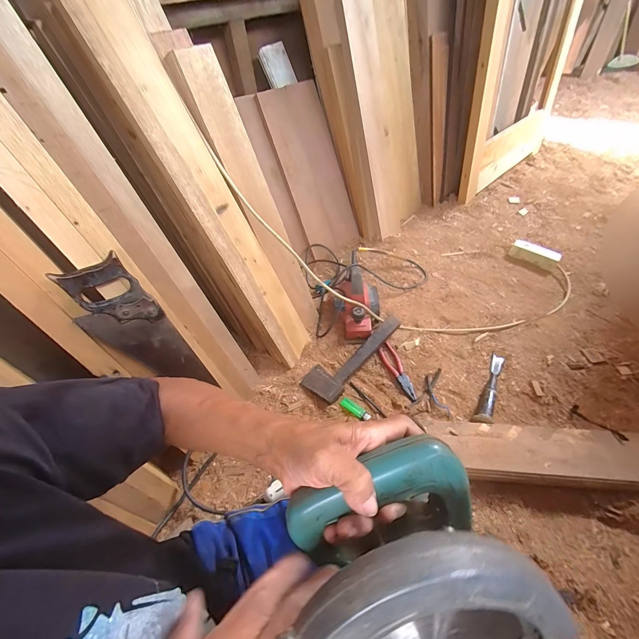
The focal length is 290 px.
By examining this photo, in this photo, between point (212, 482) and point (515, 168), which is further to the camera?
point (515, 168)

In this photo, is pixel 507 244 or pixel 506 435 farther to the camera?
pixel 507 244

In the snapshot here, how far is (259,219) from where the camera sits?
0.722 meters

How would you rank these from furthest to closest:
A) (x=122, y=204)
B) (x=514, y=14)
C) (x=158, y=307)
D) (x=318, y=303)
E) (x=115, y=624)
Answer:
(x=514, y=14)
(x=318, y=303)
(x=158, y=307)
(x=122, y=204)
(x=115, y=624)

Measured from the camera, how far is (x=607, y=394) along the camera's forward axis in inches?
30.47

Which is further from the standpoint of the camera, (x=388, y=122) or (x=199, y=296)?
(x=388, y=122)

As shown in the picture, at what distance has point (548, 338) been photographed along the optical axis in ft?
2.915

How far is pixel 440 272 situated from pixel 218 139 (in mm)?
839

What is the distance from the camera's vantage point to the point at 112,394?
0.315 metres

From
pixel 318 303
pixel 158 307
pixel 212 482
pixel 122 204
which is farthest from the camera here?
pixel 318 303

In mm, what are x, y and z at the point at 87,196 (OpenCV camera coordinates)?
(-348, -185, 442)

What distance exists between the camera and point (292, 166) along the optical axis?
3.544 feet

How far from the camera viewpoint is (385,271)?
112.7 centimetres

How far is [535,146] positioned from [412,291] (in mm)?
1436

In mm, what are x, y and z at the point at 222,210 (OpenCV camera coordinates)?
(-218, -244, 659)

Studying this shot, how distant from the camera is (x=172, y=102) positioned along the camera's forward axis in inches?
21.89

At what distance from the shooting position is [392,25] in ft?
3.361

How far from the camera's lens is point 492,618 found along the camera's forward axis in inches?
8.60

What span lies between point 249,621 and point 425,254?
1.163 m

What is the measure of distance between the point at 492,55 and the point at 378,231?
0.746 metres

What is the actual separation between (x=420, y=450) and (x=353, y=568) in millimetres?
101

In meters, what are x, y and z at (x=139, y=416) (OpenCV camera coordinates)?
(-0.191, 0.103, 0.313)

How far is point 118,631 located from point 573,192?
6.652 ft
